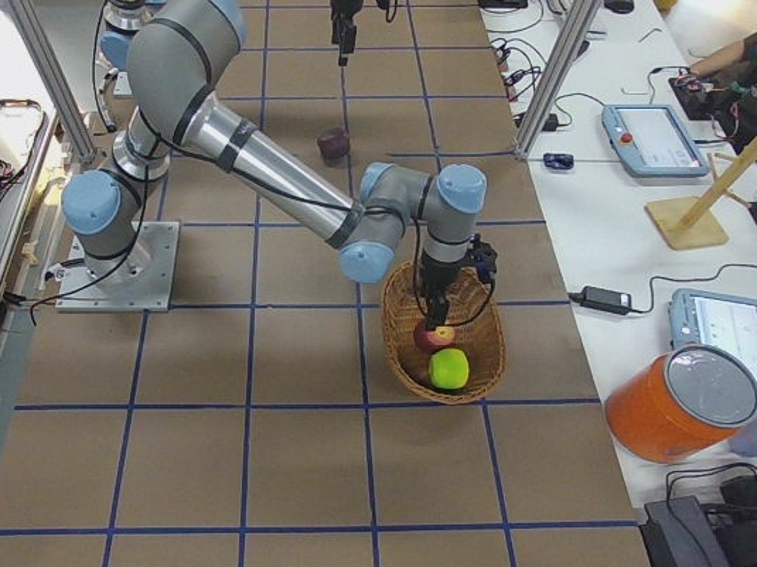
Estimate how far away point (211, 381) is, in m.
1.092
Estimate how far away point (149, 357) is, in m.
1.123
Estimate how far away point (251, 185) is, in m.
0.758
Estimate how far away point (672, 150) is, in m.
1.490
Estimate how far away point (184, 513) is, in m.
0.961
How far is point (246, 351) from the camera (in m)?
1.126
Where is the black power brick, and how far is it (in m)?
(590, 296), 1.264 m
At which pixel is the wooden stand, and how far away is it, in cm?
(685, 222), 136.9 cm
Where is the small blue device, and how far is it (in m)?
(551, 160), 1.495 m
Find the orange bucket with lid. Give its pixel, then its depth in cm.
(685, 400), 92.2 cm
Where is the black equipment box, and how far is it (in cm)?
(703, 557), 90.1 cm
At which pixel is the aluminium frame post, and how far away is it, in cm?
(576, 30), 110.1 cm
